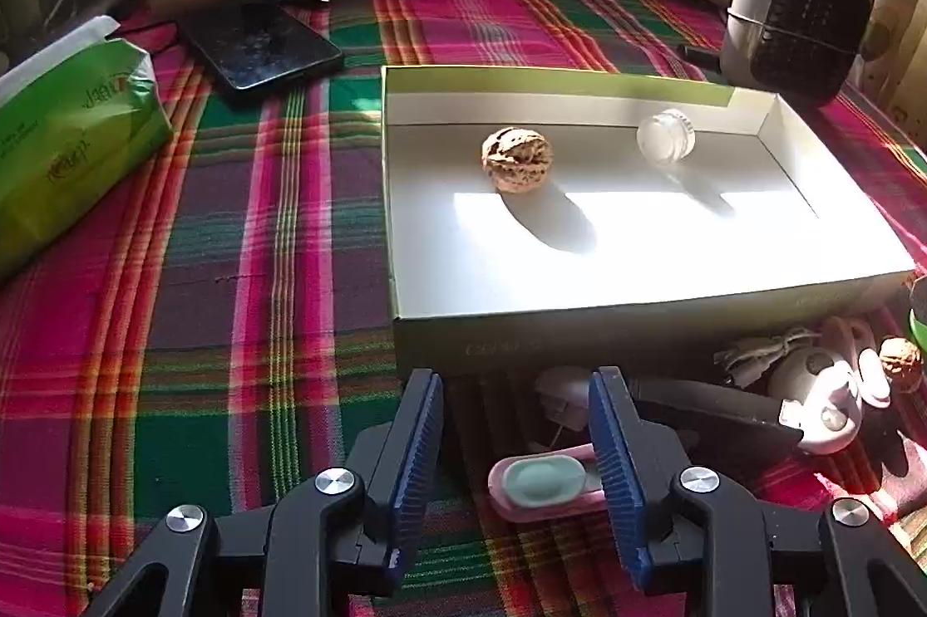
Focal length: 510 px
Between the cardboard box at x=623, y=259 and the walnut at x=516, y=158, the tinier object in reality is the walnut.
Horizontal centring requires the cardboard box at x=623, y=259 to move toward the left.
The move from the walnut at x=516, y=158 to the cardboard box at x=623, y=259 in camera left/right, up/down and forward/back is 46 millimetres to the right, 43 millimetres down and 0 millimetres forward.
